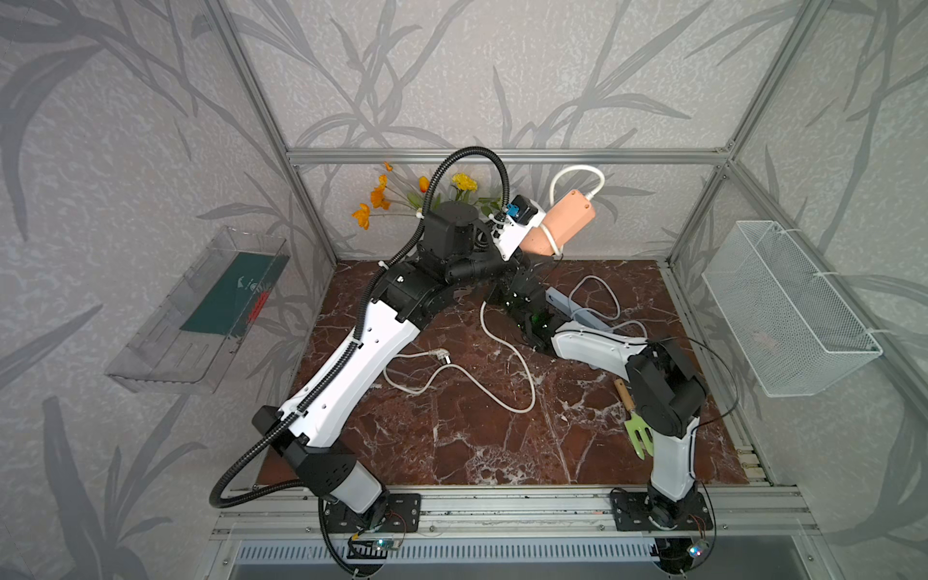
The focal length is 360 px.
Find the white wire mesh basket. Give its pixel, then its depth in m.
(802, 343), 0.623 m
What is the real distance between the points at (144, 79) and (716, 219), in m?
1.338
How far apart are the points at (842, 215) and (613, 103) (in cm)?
52.8
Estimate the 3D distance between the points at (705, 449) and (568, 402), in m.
0.329
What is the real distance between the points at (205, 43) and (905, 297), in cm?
135.2
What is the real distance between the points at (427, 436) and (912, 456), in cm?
88.2
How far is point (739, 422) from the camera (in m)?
0.908
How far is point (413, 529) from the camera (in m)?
0.727
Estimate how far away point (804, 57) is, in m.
0.758
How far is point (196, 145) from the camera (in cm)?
69.3
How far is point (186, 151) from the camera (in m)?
0.672
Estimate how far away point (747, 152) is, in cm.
92.2
